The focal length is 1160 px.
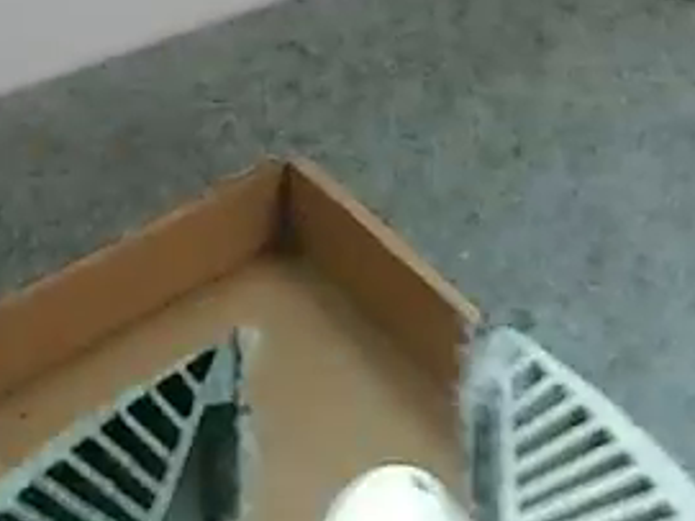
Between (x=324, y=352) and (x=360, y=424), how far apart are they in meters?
0.034

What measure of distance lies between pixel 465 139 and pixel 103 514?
1.398 feet

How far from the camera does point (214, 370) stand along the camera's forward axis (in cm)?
12.8

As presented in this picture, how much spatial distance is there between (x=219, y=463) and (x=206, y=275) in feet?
1.015

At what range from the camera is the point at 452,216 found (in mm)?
485

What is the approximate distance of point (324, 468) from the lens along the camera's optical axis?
39.3cm

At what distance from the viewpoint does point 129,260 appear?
0.401 m

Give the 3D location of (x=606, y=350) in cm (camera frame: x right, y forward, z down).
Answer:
(9.5, 43.8, 3.3)

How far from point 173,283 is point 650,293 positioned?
0.185 meters

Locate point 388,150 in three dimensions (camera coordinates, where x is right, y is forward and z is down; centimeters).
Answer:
(1.8, 51.3, -4.9)

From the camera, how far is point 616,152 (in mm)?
517

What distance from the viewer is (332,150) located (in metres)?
0.511

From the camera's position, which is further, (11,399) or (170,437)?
(11,399)

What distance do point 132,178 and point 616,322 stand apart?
207mm

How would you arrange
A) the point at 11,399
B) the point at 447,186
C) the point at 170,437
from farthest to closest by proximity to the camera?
the point at 447,186 > the point at 11,399 > the point at 170,437

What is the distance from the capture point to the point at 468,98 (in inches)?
21.27

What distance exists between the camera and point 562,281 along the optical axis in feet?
1.515

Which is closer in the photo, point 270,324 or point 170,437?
point 170,437

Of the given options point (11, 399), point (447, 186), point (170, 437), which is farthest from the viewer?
point (447, 186)

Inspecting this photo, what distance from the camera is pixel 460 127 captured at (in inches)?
20.73

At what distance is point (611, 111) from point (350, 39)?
0.131 meters

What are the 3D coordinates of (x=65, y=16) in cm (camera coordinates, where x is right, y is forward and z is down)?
(-12.7, 50.9, -10.9)
